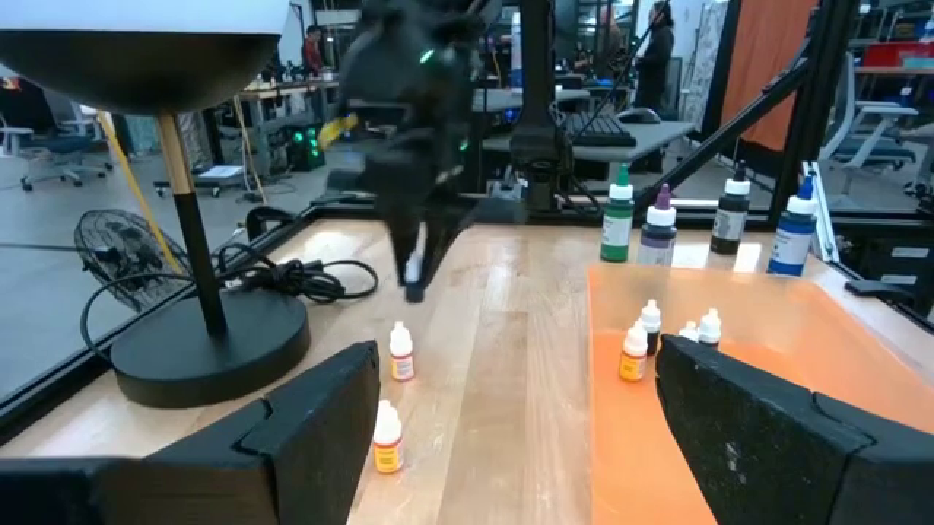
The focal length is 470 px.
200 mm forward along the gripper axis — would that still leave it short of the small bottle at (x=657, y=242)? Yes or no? yes
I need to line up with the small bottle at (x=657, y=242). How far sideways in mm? right: 185 mm
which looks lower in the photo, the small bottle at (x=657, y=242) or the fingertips the fingertips
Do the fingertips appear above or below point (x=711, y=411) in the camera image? above
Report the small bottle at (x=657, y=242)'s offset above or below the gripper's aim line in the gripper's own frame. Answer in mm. down: 90 mm
